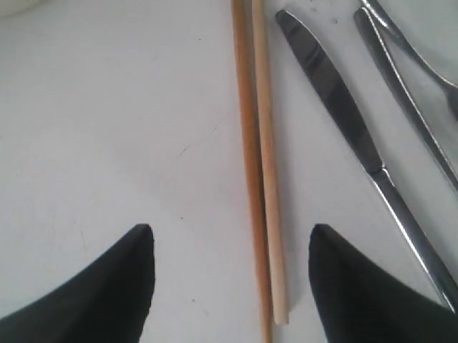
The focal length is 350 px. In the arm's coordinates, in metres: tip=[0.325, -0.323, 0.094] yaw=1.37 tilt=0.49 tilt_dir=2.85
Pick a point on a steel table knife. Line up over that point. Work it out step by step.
Steel table knife: at (320, 71)
Spot straight below the gripper: (224, 231)
Error right in the picture ≈ 0.053 m
Error up in the picture ≈ 0.088 m
Picture right, in the arm's axes = (cos(yaw), sin(yaw)) = (cos(1.37), sin(1.37)) = (0.199, 0.980)
Picture up, in the arm's axes = (-sin(yaw), cos(yaw)) = (-0.980, 0.199)
Move = error right × picture right + error up × picture up = 0.053 × (0.199, 0.980) + 0.088 × (-0.980, 0.199) = (-0.076, 0.069) m
New position = tip + move = (0.325, -0.323) + (-0.076, 0.069) = (0.249, -0.254) m
Length of the move = √((-0.076)² + 0.069²) = 0.103 m
Lined up already (within 0.02 m)? 0.103 ≥ 0.02, so no
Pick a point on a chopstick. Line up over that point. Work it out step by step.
Chopstick: at (239, 14)
Spot straight below the gripper: (224, 231)
Error right in the picture ≈ 0.008 m
Error up in the picture ≈ 0.121 m
Picture right, in the arm's axes = (cos(yaw), sin(yaw)) = (cos(1.37), sin(1.37)) = (0.199, 0.980)
Picture up, in the arm's axes = (-sin(yaw), cos(yaw)) = (-0.980, 0.199)
Move = error right × picture right + error up × picture up = 0.008 × (0.199, 0.980) + 0.121 × (-0.980, 0.199) = (-0.117, 0.032) m
New position = tip + move = (0.325, -0.323) + (-0.117, 0.032) = (0.208, -0.291) m
Length of the move = √((-0.117)² + 0.032²) = 0.121 m
Lined up already (within 0.02 m)? 0.121 ≥ 0.02, so no
